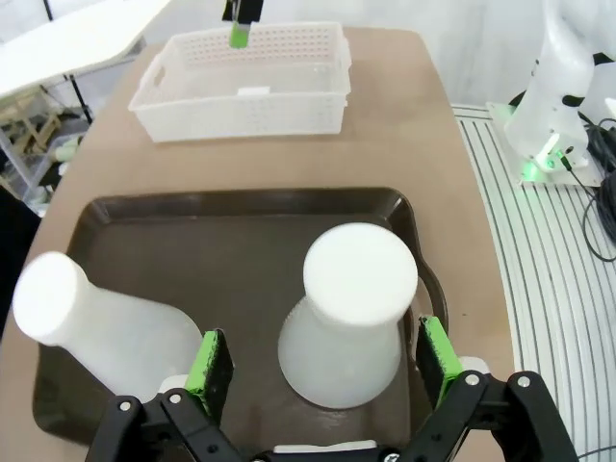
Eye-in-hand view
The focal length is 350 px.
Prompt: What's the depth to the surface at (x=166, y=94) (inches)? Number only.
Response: 20.0

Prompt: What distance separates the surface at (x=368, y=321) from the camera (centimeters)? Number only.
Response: 13.2

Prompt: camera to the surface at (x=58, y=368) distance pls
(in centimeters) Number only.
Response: 28.5

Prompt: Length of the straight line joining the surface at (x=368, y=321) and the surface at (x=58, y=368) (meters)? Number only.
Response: 0.344

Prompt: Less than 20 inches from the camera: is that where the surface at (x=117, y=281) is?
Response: yes

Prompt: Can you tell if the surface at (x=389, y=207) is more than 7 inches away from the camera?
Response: yes

